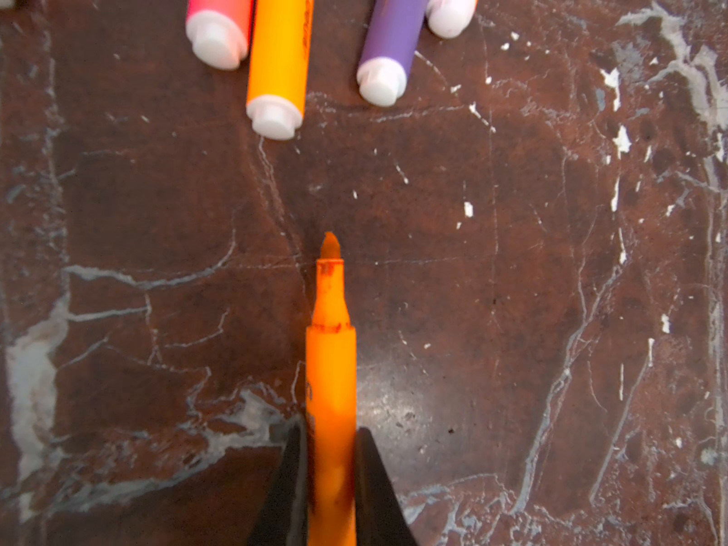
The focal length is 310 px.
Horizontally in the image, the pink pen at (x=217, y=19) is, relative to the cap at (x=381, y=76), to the left.
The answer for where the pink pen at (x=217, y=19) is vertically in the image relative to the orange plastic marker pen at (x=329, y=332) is up.
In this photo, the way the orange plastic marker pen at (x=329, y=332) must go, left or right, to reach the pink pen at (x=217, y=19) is left.
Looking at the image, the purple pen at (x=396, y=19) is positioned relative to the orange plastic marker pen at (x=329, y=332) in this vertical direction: up.
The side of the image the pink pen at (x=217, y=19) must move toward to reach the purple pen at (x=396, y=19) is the right.
